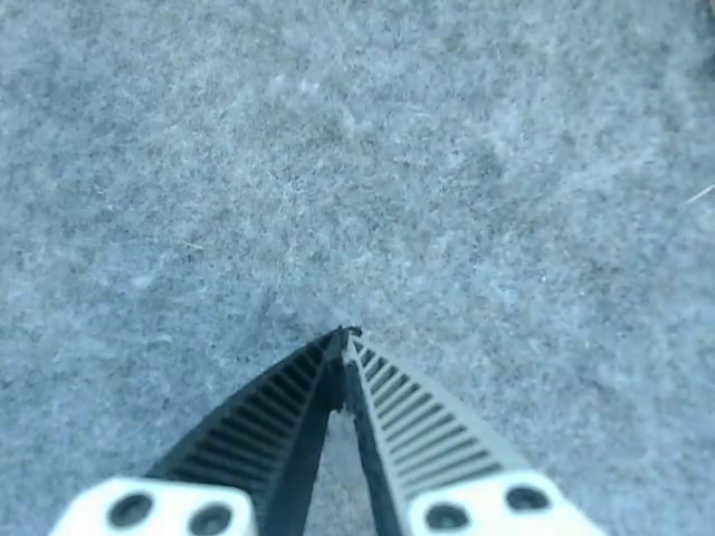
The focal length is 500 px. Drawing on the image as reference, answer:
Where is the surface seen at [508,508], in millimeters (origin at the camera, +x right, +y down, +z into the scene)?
(21, 33, 70)

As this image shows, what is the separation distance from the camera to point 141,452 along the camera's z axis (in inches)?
5.43

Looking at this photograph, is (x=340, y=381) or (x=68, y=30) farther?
(x=68, y=30)

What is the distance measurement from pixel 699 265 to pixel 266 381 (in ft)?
0.363

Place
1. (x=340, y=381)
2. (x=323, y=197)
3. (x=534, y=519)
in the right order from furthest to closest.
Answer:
(x=323, y=197) > (x=340, y=381) > (x=534, y=519)

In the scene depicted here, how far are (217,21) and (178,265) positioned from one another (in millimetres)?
72

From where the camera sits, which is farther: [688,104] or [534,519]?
[688,104]

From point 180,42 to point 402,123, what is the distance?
0.070 meters

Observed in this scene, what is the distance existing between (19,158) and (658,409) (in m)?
0.190

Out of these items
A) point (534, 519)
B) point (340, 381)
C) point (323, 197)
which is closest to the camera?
point (534, 519)

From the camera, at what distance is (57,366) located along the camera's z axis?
0.468ft

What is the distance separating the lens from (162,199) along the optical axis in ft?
0.474

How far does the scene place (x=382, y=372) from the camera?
0.107 m

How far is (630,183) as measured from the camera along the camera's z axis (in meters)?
0.132

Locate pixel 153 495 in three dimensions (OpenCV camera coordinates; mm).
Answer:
(-29, 32, 72)

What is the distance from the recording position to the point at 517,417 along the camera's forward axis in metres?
0.129

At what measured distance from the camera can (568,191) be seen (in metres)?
0.133

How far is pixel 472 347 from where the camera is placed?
0.132m

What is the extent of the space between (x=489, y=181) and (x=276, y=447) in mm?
87

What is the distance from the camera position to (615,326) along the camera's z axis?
0.129 metres

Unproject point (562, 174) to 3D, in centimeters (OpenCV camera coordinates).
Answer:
(5.4, -2.5, 13.4)

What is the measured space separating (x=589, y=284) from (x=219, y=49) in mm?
122

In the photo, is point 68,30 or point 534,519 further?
point 68,30
